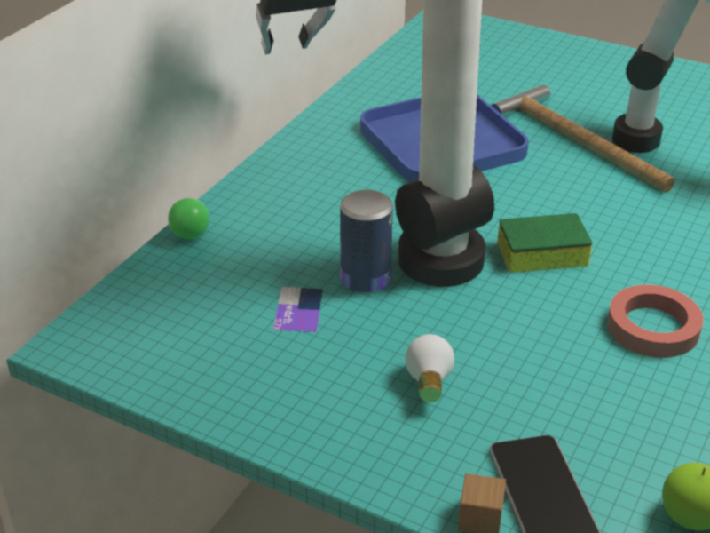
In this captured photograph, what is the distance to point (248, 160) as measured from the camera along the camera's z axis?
1670mm

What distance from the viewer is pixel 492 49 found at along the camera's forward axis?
197.7cm

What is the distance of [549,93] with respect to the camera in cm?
180.8

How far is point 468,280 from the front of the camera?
142.2cm

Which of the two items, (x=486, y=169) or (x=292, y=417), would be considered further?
(x=486, y=169)

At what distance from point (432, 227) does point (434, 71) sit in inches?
7.87

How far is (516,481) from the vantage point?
3.755ft

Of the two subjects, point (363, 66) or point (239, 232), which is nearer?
point (239, 232)

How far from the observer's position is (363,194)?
1372 mm

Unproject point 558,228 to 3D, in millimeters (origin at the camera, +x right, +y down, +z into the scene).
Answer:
(271, -50, 1458)

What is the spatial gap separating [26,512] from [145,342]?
0.386 metres

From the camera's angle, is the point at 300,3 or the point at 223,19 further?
the point at 223,19

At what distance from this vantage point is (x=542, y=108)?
1.750m

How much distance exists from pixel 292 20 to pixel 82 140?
0.523 metres

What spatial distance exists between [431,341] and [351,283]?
0.619 feet

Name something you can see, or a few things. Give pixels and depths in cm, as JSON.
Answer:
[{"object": "ball", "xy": [188, 218], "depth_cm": 146.6}, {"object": "card", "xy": [298, 309], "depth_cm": 138.2}]

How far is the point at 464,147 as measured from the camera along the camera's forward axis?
1.328m

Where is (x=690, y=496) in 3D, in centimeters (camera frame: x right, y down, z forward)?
(32.9, 22.4, 107.1)
